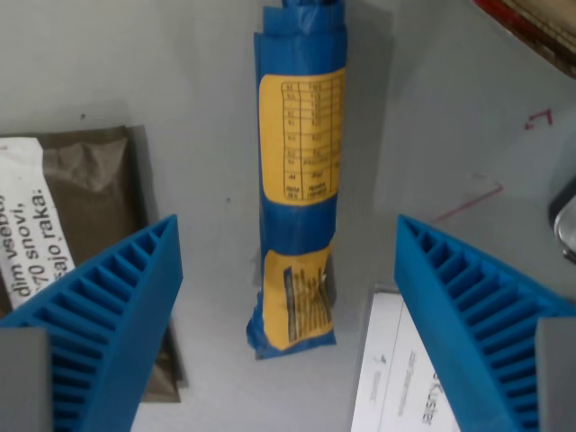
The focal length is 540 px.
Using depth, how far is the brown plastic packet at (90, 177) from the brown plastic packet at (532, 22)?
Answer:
Approximately 19.1 centimeters
